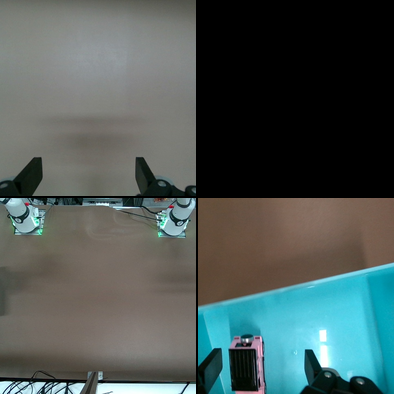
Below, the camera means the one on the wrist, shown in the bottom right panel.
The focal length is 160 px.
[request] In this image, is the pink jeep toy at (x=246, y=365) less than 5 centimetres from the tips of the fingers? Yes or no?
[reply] No.
